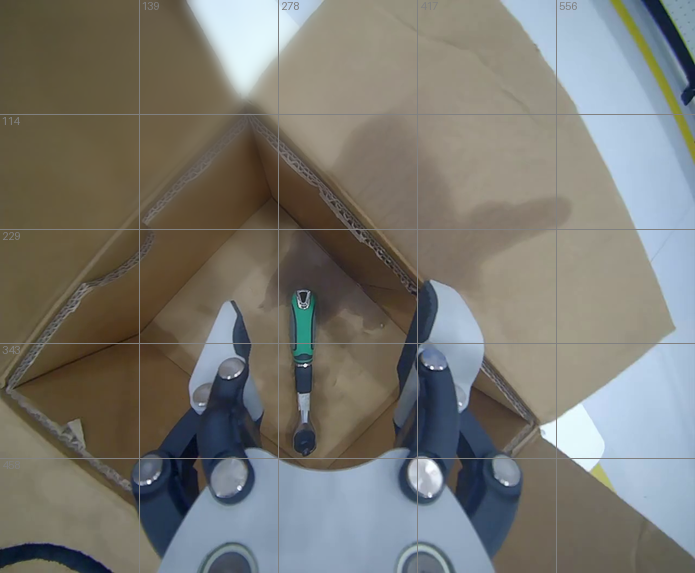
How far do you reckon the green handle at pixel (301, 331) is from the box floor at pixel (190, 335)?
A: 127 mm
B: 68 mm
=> A
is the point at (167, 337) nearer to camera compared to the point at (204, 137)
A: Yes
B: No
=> B
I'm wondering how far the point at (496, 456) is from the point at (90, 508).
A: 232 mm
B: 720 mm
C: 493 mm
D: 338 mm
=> A
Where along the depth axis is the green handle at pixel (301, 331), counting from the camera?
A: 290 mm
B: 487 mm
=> A
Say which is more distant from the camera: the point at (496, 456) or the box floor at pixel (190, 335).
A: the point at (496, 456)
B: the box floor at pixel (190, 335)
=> B
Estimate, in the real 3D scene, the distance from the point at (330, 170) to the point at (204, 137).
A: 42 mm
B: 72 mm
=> B
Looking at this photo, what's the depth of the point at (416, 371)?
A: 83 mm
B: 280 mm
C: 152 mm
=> A
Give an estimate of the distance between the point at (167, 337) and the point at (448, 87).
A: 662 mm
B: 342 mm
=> B
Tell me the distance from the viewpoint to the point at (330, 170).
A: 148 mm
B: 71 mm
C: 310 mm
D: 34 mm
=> A
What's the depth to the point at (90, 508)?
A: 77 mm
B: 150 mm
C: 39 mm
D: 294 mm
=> B
